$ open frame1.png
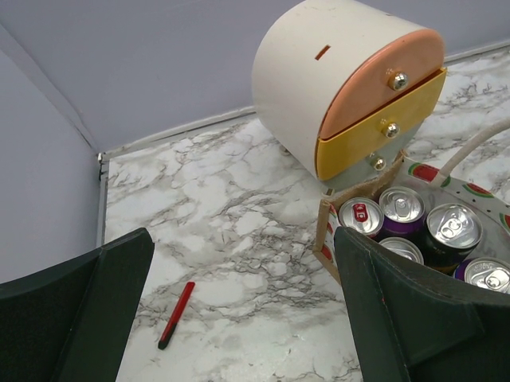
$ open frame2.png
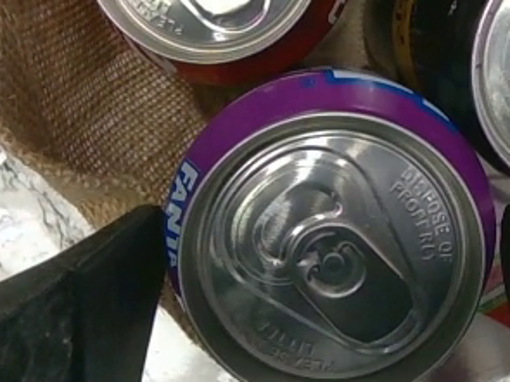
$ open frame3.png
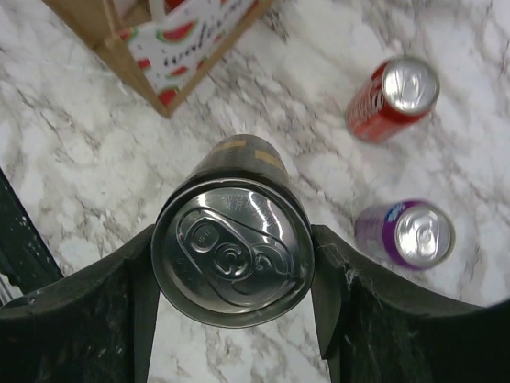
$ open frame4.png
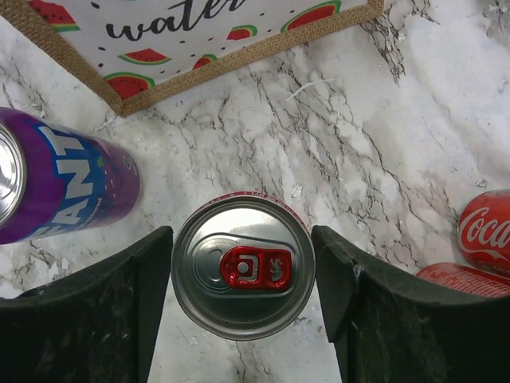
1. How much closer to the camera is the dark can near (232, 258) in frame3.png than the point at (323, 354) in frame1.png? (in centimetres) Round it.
29
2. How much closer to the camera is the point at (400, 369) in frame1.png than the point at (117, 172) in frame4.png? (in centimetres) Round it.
12
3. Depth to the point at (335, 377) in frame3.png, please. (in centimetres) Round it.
11
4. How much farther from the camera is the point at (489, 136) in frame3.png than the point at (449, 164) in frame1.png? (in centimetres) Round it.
8
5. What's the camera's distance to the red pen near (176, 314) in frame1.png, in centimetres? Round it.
46
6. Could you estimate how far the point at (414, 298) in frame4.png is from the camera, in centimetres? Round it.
6
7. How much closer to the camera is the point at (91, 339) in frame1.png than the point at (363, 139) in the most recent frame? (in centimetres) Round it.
15
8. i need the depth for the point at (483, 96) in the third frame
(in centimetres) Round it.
44
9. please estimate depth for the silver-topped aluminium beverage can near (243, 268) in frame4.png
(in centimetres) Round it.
11
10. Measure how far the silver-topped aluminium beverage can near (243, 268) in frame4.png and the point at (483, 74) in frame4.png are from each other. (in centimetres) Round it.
26
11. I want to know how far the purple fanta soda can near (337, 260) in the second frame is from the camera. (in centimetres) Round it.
12
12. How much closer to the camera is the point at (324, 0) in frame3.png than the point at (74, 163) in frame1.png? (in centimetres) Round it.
17
